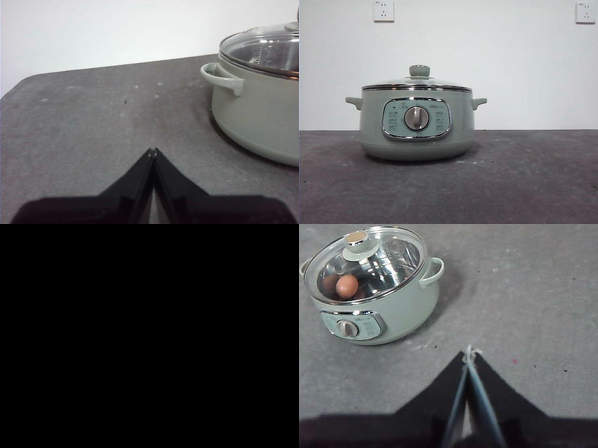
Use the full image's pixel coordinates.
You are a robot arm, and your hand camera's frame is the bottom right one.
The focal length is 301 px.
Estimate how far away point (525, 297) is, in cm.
65.7
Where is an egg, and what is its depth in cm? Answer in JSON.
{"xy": [346, 286], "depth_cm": 62.8}
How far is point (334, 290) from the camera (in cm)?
62.4
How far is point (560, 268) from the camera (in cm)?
70.6
